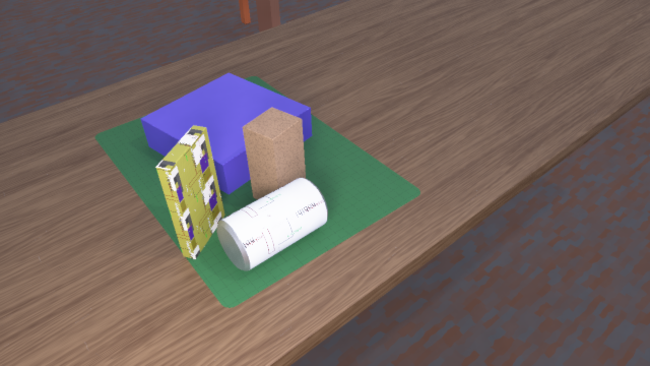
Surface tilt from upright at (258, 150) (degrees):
0
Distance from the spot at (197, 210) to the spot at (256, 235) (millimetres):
84
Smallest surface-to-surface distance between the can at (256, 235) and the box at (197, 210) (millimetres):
24
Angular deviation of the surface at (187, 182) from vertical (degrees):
0
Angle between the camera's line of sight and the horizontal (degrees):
40
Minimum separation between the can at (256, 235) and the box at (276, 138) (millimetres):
6
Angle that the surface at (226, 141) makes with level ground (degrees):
0
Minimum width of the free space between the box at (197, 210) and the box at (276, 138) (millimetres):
47
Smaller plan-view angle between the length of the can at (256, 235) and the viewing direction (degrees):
51
